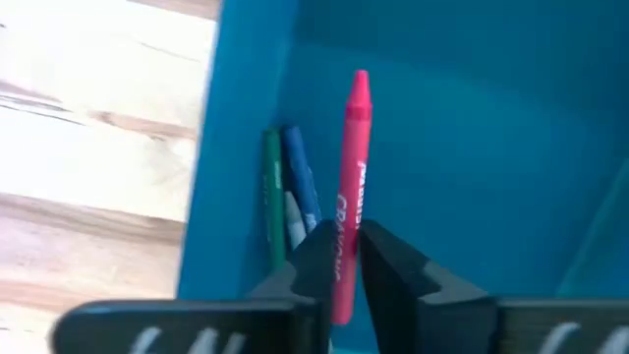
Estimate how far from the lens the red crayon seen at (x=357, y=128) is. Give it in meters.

0.084 meters

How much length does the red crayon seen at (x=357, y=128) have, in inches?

2.9 inches

